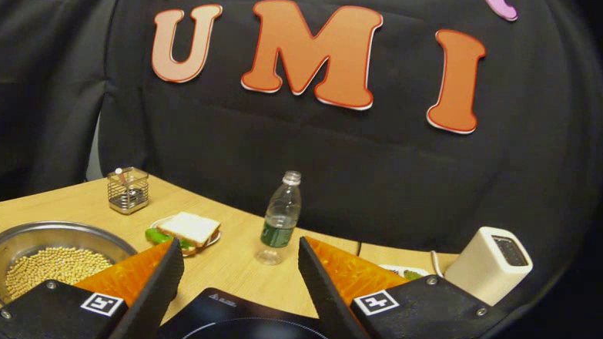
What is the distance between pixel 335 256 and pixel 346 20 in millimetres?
638

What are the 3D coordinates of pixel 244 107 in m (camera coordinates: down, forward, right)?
(-0.193, 0.660, -0.150)

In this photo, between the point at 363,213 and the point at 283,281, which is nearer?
the point at 283,281

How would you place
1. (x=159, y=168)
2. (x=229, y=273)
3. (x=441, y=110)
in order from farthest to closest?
1. (x=159, y=168)
2. (x=441, y=110)
3. (x=229, y=273)

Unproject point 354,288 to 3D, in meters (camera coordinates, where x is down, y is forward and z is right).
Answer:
(0.053, 0.090, 0.024)

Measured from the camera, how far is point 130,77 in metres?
0.73

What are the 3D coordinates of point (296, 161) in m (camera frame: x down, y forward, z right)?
(-0.025, 0.662, -0.011)

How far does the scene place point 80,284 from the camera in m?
0.06

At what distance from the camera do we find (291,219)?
380 millimetres

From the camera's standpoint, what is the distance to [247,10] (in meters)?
0.58

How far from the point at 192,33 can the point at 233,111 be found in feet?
1.09

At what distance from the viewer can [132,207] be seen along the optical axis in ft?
1.67

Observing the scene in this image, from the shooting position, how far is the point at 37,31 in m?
0.38

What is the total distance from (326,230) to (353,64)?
1.619 ft

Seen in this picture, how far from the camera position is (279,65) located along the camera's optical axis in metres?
0.60

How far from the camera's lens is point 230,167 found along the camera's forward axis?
71.5cm

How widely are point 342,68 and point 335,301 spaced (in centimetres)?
60.3

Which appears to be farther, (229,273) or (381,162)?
(381,162)

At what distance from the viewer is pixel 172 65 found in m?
0.68

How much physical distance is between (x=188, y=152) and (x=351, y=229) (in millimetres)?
560

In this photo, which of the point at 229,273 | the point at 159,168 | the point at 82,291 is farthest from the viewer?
the point at 159,168

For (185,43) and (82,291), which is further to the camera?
(185,43)

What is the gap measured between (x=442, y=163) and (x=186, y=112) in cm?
75.5
